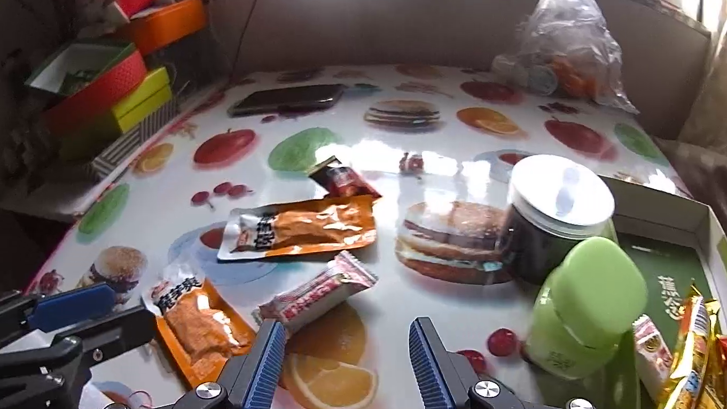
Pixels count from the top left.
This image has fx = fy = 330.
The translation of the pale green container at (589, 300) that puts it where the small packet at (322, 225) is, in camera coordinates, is 5 inches left, 1 inch up and 5 inches forward.
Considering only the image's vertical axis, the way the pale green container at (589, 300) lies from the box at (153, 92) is down.
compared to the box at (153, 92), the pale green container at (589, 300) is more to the right in this shot.
